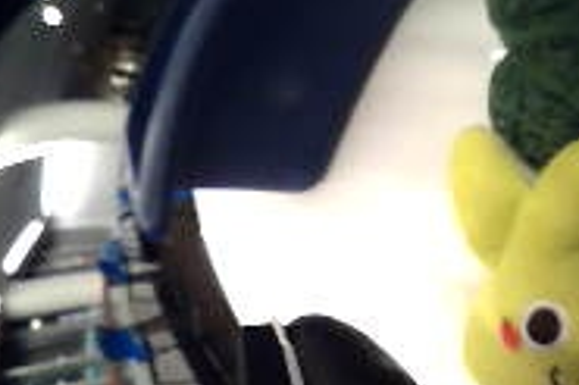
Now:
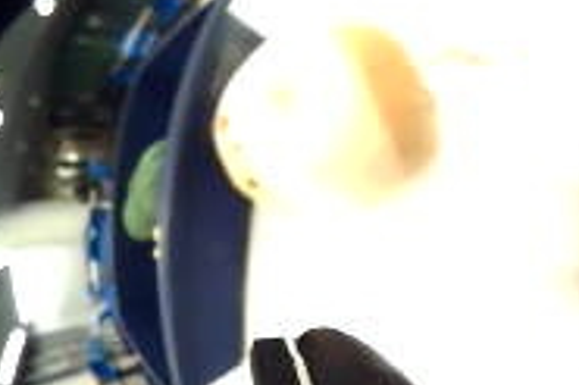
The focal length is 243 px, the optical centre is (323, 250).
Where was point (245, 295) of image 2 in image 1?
[398, 66]
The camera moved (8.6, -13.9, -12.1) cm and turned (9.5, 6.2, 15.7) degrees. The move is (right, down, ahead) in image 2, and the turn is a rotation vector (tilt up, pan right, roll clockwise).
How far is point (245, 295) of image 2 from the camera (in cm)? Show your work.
In image 1: (398, 66)
Lens distortion: too large to triangulate
Depth by eye ≈ 25.3 cm
